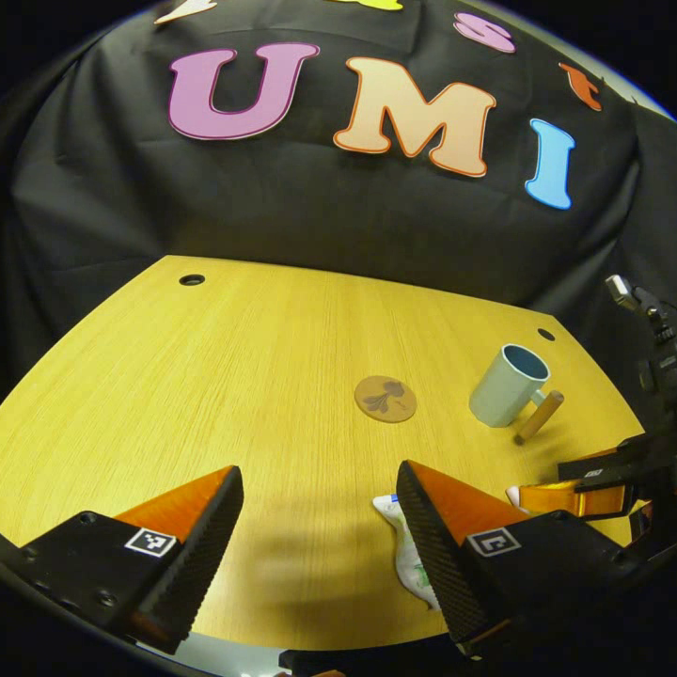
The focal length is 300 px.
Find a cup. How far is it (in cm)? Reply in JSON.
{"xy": [512, 382], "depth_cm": 30.8}
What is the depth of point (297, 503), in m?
0.255
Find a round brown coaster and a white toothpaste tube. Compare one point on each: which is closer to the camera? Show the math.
Round brown coaster: at (386, 401), depth ≈ 38.2 cm
White toothpaste tube: at (408, 551), depth ≈ 20.2 cm
Comparison: 20.2 < 38.2
Answer: white toothpaste tube
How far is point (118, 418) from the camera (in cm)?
28.8
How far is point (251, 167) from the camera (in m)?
0.494
